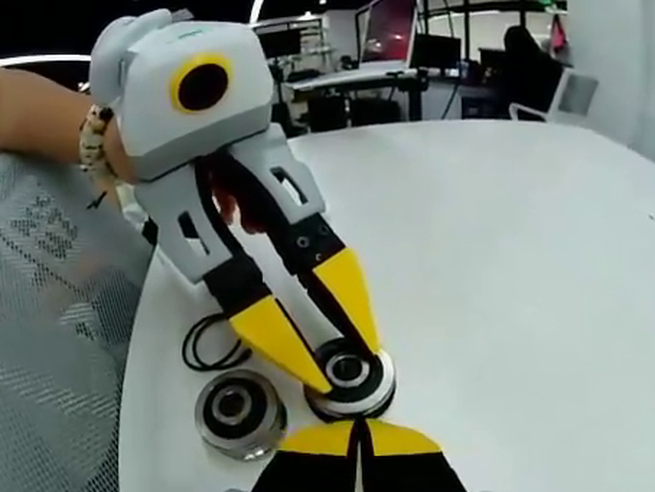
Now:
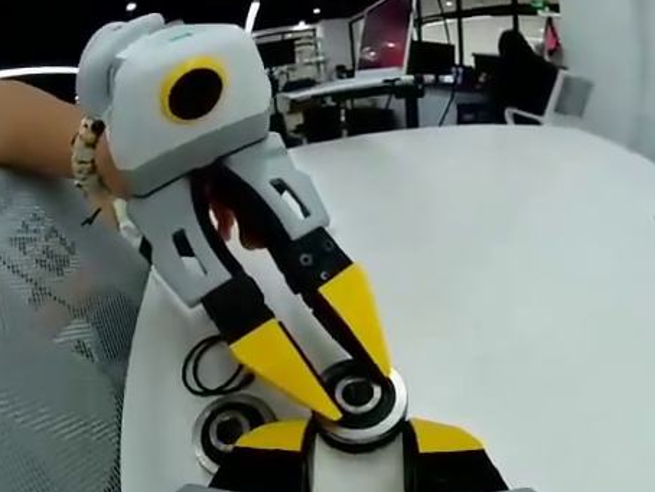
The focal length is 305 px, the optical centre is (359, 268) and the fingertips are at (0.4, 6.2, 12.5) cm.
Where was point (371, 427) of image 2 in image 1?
[358, 402]
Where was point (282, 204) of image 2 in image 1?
[281, 191]
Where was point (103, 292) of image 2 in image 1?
[104, 273]
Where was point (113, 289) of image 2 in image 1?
[114, 271]
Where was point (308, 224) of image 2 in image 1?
[305, 210]
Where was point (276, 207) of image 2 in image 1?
[275, 193]
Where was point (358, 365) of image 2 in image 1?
[349, 343]
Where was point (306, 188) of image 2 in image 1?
[304, 176]
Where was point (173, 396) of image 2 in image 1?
[174, 371]
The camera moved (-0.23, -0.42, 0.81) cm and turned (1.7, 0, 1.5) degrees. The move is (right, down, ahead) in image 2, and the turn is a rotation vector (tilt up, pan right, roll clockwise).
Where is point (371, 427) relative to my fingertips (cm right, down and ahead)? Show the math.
In image 1: (358, 402)
Lens distortion: too large to triangulate
Depth ≈ 11.0 cm
Right of the camera ≈ 0.5 cm
Down from the camera ≈ 6.3 cm
Offset = (right, down, depth) - fingertips = (0.5, 6.3, 11.0) - (0.4, 6.2, 12.5) = (0.1, 0.1, -1.5) cm
Would closing now pinch that exact spot? yes
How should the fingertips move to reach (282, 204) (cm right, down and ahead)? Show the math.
In image 1: (281, 191)
Lens distortion: small
Without the rotation = (281, 191) rotated by (-1.7, 0, -1.5) degrees = (280, 203)
Parallax in x = 280 - 282 = -2 px, too small to triangulate
Depth ≈ 13.2 cm
Right of the camera ≈ -3.5 cm
Down from the camera ≈ -2.9 cm
Offset = (right, down, depth) - fingertips = (-3.5, -2.9, 13.2) - (0.4, 6.2, 12.5) = (-3.9, -9.1, 0.7) cm
Would closing now pinch that exact spot? no
